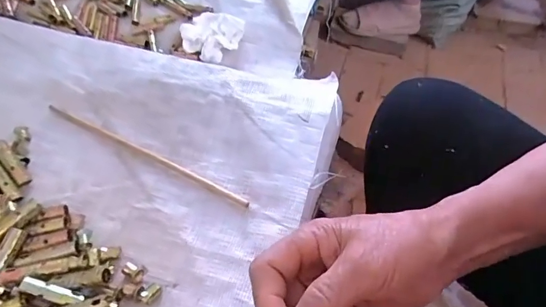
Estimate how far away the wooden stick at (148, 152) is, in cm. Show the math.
Edge pixels: (49, 105), (249, 204)
Actual span ≈ 19.7 cm
Span in the image = √((249 − 49)² + (204 − 105)²) = 223 px
Focal length ≈ 410 px
Depth = focal length × actual span / span in the image = 410 × 19.7 / 223 = 36.2 cm
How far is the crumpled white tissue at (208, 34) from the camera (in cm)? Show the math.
Edge pixels: (179, 31), (244, 31)
Actual span ≈ 7.3 cm
Span in the image = 244 − 179 = 65 px
Depth = focal length × actual span / span in the image = 410 × 7.3 / 65 = 46.0 cm
